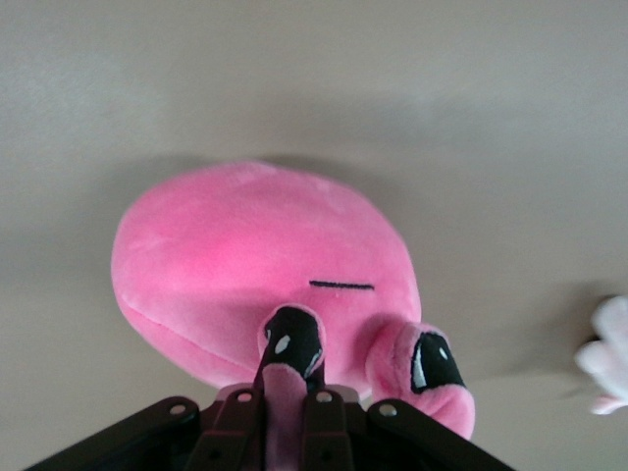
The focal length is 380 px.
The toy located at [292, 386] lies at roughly 122 millimeters from the camera.
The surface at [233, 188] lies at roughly 234 millimeters from the camera.
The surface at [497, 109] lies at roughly 330 millimeters from the camera.
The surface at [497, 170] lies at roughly 349 millimeters from the camera.
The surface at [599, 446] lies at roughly 514 millimeters from the camera.
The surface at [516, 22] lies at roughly 310 millimeters from the camera.
